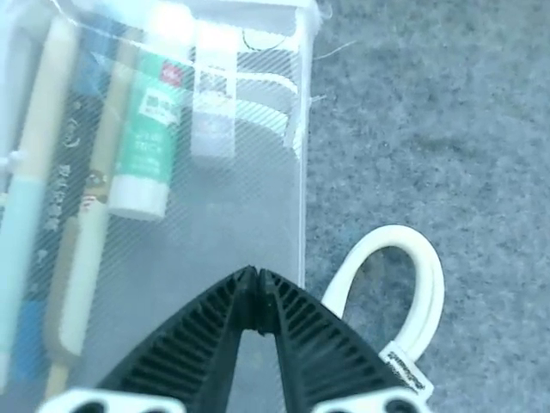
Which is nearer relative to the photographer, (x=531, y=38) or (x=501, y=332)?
(x=501, y=332)

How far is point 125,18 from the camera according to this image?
5.96 inches

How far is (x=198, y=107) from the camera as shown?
0.147m

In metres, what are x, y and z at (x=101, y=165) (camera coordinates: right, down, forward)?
(-0.063, -0.014, 0.135)

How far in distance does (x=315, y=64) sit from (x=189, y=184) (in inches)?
3.04

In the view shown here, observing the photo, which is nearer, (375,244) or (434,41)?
(375,244)

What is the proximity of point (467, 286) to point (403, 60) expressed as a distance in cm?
10.1

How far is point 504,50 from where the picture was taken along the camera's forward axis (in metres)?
0.181

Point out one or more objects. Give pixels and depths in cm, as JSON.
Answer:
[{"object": "pouch", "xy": [216, 259], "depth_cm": 13.8}, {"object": "pens", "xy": [34, 198], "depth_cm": 12.9}]

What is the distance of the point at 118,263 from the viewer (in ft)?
0.429

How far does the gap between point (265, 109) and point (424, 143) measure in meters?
0.069

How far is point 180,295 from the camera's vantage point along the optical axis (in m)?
0.134

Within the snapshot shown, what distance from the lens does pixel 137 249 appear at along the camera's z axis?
133mm

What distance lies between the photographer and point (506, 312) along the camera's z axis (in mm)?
156

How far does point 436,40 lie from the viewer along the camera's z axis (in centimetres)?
17.8

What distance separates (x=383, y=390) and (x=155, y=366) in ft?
0.162

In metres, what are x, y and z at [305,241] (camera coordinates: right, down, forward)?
(0.008, 0.014, 0.153)

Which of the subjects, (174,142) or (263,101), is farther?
(263,101)
